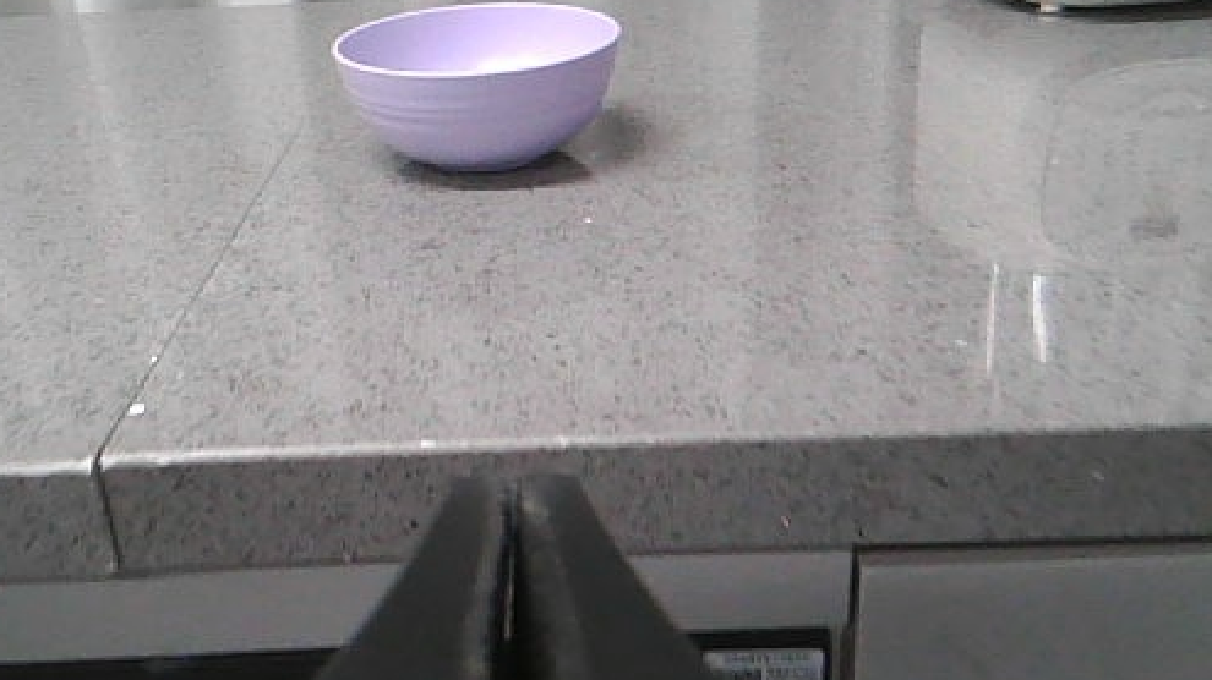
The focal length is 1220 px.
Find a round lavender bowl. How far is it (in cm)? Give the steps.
Pixel: (471, 86)
Edges: (346, 86), (606, 86)
Apparent span = 606 - 346 = 260 px
Real span ≈ 11.4 cm
Depth = focal length · real span / apparent span = 1220 · 11.4 / 260 = 53.5 cm
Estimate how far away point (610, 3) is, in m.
0.880
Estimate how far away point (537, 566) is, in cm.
9.8
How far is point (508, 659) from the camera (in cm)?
10.1
